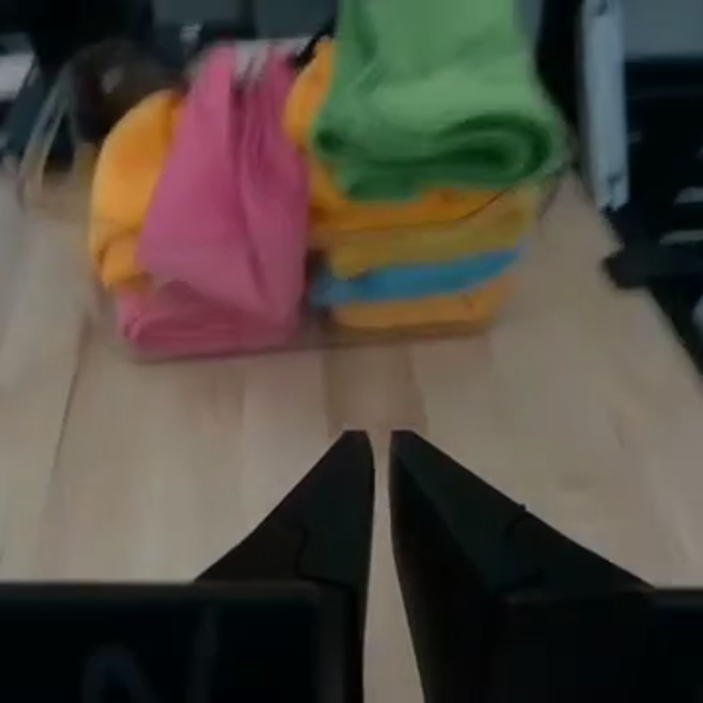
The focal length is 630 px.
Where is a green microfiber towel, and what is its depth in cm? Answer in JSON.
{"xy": [438, 114], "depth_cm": 25.9}
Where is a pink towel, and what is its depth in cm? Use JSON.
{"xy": [221, 243], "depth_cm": 31.5}
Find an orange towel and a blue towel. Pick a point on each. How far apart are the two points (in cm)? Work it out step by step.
Orange towel: pixel (473, 305), depth ≈ 35.0 cm
Blue towel: pixel (403, 282), depth ≈ 32.8 cm
Offset across the image ≈ 4.3 cm
Depth offset = 35.0 - 32.8 = 2.2 cm
Straight-line distance = √(offset across the image² + depth offset²) = √(4.3² + 2.2²) = 4.8 cm
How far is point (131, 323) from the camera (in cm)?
33.5
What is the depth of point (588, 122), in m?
0.450
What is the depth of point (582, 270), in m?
0.397
